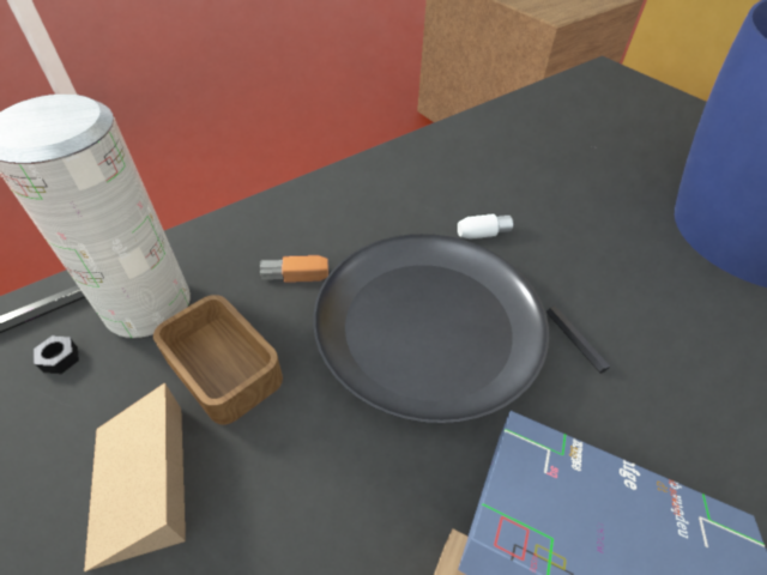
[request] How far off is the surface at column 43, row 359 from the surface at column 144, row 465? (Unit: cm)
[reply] 10.4
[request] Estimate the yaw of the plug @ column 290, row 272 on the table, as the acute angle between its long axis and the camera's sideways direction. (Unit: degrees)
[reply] 4
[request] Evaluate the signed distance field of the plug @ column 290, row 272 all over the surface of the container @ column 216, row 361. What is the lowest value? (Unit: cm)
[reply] 3.5
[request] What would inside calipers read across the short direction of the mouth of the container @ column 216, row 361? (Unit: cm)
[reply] 3.9
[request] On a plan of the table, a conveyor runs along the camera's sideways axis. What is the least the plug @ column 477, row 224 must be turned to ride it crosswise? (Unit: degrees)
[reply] 78
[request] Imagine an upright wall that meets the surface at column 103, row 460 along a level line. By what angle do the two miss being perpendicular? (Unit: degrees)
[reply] 33
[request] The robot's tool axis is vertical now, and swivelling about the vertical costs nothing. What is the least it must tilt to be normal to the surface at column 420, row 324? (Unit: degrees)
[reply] 0
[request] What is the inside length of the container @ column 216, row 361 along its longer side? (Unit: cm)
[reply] 6.2
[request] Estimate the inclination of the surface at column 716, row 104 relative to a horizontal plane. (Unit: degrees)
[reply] 84
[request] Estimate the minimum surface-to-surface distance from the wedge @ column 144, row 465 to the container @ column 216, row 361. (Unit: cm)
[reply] 0.9
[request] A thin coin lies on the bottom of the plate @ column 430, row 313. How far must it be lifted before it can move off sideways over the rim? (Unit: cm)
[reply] 1.3
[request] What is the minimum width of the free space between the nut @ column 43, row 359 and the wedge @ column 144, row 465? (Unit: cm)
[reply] 4.7
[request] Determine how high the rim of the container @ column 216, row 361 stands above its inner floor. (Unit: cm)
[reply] 1.9
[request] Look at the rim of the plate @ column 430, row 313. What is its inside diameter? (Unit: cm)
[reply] 14.1
